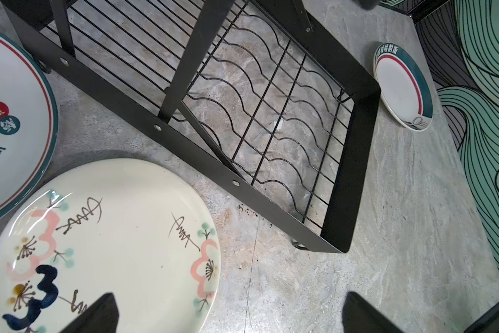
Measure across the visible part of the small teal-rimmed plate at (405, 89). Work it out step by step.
Real size: about 20.0 cm
Opposite edges: (381, 44), (423, 129)
Size in pixels = sqrt((423 - 381)^2 + (129 - 44)^2) = 95 px
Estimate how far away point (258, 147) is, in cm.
33.6
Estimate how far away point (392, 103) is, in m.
0.516
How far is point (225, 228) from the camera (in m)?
0.296
